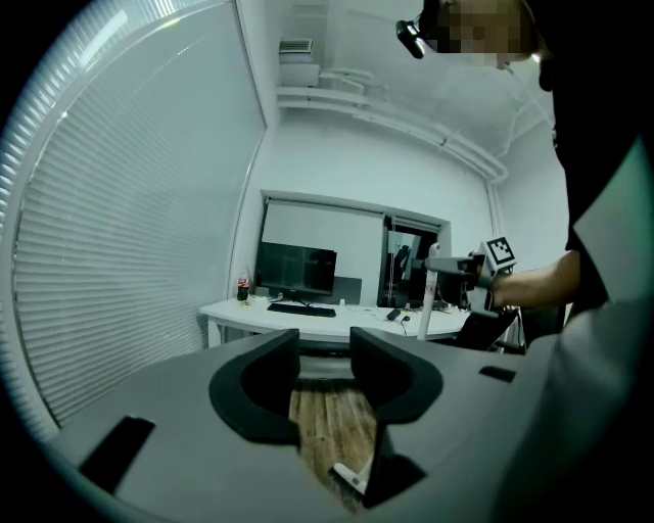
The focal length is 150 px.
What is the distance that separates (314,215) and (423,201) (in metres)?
1.24

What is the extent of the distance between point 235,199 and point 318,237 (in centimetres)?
81.5

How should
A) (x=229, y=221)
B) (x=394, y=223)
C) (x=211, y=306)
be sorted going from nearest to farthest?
(x=211, y=306) → (x=229, y=221) → (x=394, y=223)

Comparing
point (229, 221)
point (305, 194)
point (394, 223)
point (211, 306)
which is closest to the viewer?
point (211, 306)

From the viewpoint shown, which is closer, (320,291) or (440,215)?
(320,291)

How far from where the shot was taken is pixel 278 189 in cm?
138.2

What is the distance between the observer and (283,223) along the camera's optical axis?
1.51m

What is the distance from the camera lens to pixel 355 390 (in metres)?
1.08

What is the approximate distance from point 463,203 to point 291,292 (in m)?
2.39

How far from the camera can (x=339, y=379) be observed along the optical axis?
4.061 feet

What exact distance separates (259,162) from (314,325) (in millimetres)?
1424

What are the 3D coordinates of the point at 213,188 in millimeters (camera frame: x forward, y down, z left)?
(735, -405, 648)

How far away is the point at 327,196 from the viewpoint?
143.1 centimetres

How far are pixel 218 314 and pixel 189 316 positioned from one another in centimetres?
17.9

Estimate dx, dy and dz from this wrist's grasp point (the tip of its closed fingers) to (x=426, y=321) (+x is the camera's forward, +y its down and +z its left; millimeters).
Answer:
(168, 81, -208)

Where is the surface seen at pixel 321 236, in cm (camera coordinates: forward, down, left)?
(152.0, -21.5, 3.3)

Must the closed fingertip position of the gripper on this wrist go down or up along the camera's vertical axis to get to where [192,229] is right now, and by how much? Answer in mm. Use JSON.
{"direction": "up", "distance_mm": 200}

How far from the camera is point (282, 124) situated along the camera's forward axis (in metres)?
1.48

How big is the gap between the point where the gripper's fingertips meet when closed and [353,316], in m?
0.96

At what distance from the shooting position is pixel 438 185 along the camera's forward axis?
1565 millimetres

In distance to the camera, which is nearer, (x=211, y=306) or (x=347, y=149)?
(x=211, y=306)

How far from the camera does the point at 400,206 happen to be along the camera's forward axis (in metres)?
1.47

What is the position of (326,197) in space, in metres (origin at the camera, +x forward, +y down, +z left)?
(1.442, -0.590, -0.017)

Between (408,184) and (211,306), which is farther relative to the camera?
(408,184)

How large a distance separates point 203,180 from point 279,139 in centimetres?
123.4

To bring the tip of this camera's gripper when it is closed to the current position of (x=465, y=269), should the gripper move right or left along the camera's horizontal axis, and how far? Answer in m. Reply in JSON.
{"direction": "right", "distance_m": 0.257}

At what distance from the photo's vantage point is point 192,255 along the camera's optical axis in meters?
0.66
